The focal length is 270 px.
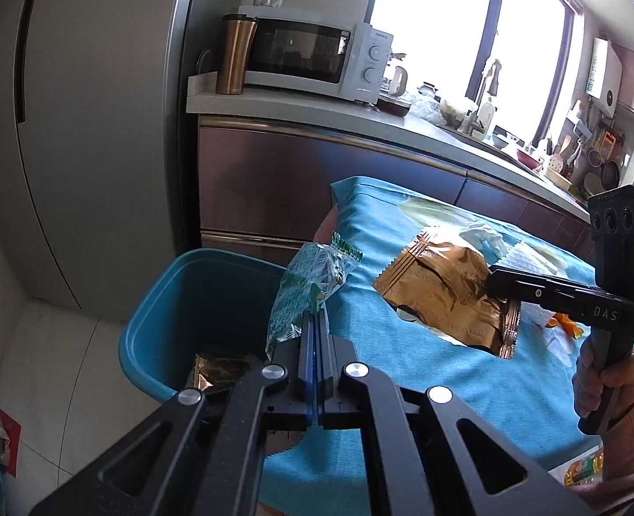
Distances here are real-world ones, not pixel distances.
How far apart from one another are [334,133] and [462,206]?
0.45m

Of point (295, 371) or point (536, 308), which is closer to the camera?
point (295, 371)

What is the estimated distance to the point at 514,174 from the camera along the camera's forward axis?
25.89 inches

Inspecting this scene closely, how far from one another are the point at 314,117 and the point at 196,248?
1.661ft

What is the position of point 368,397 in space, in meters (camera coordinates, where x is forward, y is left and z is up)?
(0.068, -0.015, -0.040)

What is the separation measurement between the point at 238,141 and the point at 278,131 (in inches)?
3.76

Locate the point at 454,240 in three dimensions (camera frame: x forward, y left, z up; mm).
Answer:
(174, -98, 12)

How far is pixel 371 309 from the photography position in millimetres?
236

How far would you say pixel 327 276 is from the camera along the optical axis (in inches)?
4.75

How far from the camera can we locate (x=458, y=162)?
0.63m

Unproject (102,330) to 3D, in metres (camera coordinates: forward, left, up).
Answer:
(0.790, 0.852, -0.296)

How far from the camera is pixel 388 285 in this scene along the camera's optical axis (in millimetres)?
157

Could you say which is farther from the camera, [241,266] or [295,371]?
[241,266]

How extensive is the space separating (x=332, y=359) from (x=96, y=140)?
64.5 cm

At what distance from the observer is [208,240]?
0.72 meters

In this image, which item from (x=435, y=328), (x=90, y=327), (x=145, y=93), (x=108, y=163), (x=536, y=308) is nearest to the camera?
(x=435, y=328)

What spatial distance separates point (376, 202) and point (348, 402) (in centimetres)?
35.3

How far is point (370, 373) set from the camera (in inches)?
3.05

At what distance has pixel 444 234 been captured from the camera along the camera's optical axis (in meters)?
0.18

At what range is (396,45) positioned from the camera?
0.91 m

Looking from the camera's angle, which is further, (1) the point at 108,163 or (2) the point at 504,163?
(2) the point at 504,163

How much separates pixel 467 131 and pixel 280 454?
135.5cm

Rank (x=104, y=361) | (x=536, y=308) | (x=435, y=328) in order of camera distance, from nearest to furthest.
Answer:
(x=435, y=328) < (x=536, y=308) < (x=104, y=361)
